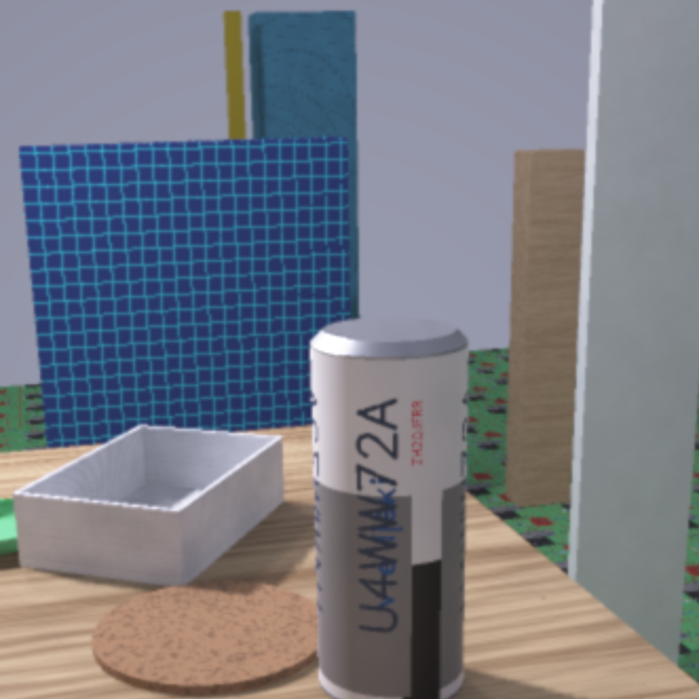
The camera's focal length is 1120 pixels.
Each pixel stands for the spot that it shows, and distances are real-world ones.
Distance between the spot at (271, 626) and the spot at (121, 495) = 0.190 m
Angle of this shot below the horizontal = 12°
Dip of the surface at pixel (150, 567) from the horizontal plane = 90°
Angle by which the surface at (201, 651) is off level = 0°
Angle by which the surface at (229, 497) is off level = 90°
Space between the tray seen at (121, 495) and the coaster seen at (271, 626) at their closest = 0.005 m
